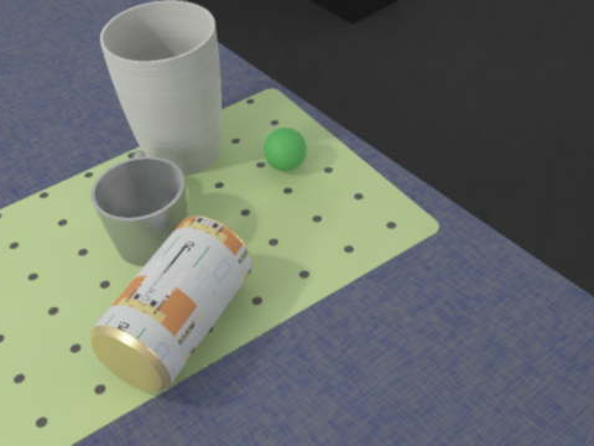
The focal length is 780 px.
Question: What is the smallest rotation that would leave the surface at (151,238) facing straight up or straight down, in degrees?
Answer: 83°

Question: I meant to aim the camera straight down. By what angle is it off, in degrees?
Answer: 45°

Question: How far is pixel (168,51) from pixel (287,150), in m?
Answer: 0.147 m

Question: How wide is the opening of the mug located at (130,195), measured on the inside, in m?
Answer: 0.069 m

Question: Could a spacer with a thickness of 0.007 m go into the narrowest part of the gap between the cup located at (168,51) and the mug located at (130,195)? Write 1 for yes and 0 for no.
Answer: 1

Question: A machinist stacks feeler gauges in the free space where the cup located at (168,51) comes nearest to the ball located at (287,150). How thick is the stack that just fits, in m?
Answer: 0.043 m

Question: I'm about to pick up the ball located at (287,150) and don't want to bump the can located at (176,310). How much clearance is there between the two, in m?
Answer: 0.117 m

